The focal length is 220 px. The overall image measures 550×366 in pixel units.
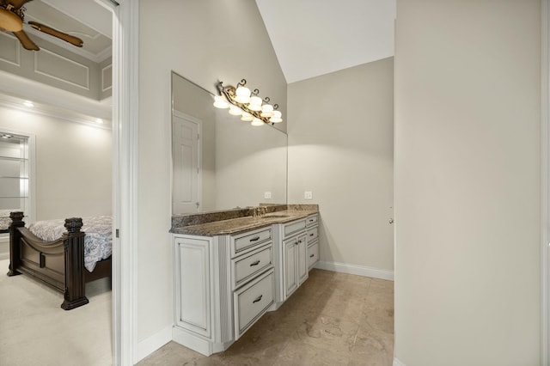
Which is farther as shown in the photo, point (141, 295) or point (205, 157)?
point (205, 157)

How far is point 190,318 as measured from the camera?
158 centimetres

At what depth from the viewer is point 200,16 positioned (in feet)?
6.50

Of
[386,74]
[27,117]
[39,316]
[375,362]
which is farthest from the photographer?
[27,117]

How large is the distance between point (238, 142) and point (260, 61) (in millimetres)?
1204

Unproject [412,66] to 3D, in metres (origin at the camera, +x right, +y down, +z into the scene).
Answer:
(0.80, -0.67, 1.26)

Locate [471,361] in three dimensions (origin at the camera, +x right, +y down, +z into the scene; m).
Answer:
(0.93, 0.85, 1.04)

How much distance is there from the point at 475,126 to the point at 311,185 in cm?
230

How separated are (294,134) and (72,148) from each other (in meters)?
4.05

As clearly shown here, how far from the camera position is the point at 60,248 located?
7.58ft

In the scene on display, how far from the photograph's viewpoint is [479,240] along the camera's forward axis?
1.01m

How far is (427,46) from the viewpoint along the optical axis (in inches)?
46.4

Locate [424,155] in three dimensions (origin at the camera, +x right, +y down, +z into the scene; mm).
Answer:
(827, -154, 1203)

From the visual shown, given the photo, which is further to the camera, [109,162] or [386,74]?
[109,162]

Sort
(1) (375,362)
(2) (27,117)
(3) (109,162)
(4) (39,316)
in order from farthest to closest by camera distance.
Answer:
(3) (109,162), (2) (27,117), (4) (39,316), (1) (375,362)

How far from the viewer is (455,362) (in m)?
1.08

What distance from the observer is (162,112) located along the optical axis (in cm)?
165

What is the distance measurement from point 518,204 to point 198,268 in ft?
5.81

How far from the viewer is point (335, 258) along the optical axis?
3.12 m

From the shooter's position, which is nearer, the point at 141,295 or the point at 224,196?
the point at 141,295

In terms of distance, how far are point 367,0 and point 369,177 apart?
2029mm

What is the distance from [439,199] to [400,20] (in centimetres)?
114

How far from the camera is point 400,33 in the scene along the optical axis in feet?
4.52
